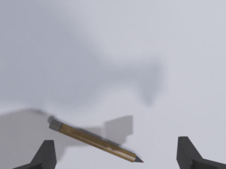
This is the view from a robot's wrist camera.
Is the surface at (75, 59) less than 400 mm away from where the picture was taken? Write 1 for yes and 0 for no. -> 1
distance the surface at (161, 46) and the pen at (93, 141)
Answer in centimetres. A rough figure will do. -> Looks like 11 cm.
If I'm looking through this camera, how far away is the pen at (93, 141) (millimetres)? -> It's about 211 mm away.
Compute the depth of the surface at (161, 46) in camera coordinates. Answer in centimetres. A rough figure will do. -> It's about 19 cm away.
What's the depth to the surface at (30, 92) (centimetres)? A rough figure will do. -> Roughly 20 cm from the viewpoint.
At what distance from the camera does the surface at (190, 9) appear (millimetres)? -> Somewhere near 184 mm.
